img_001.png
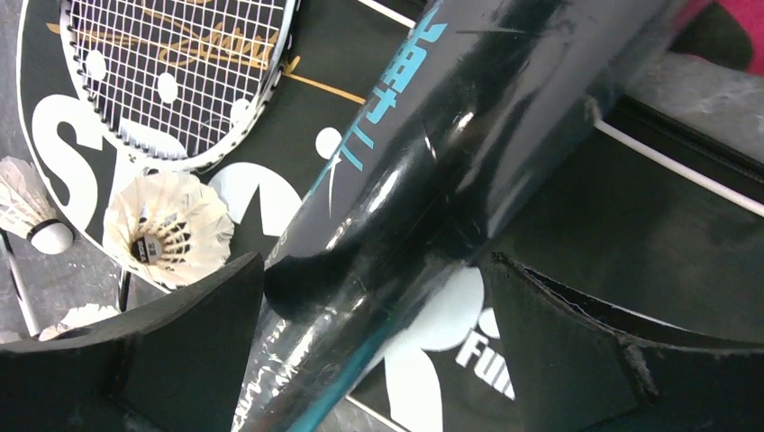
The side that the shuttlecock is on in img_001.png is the left.
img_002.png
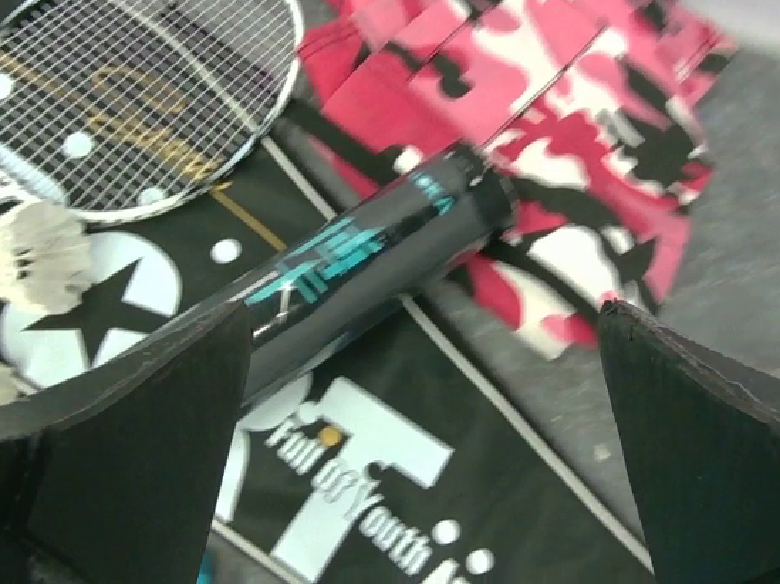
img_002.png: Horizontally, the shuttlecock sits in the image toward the left.
